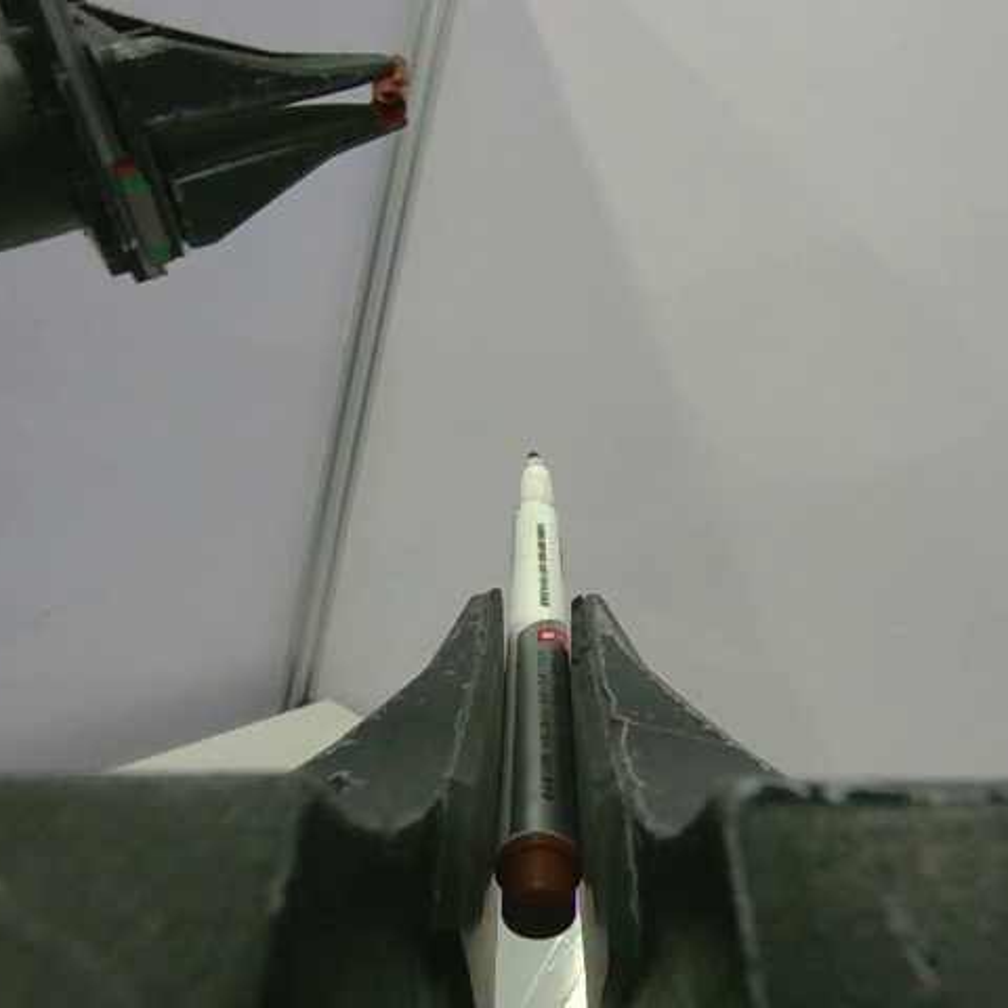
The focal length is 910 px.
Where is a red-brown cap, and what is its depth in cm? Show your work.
Pixel: (538, 859)
Edge pixels: (538, 834), (538, 937)
Apparent size = 937 - 834 = 103 px
Physical size ~ 1.1 cm
Depth = focal length * physical size / apparent size = 910 * 1.1 / 103 = 9.7 cm
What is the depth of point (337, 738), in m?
0.98
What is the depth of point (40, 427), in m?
0.72
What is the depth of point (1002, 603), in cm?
70.4
